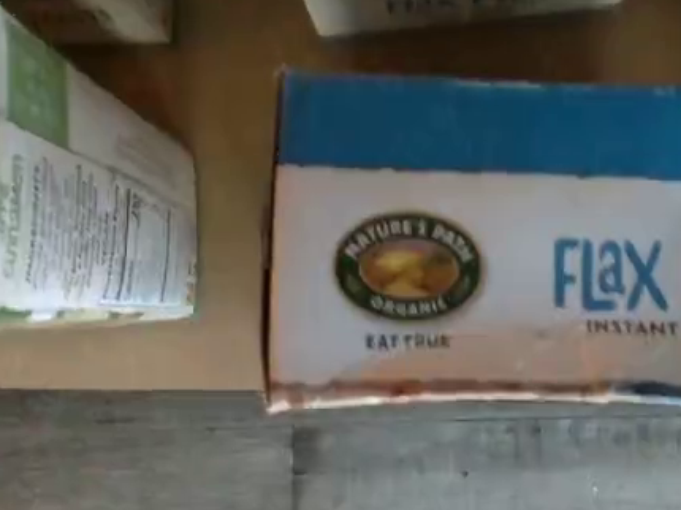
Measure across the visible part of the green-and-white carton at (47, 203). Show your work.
Actual span ≈ 6.4 cm
Edge pixels: (47, 46), (47, 322)
Apparent span = 322 − 46 = 276 px
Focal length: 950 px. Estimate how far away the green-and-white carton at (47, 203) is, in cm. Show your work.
Depth = focal length × actual span ÷ apparent span = 950 × 6.4 ÷ 276 = 22.0 cm
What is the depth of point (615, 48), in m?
0.395
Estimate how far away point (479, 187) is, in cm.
18.9
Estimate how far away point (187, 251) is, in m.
0.361
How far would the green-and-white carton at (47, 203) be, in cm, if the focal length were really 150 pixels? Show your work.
Depth = focal length × actual span ÷ apparent span = 150 × 6.4 ÷ 276 = 3.5 cm
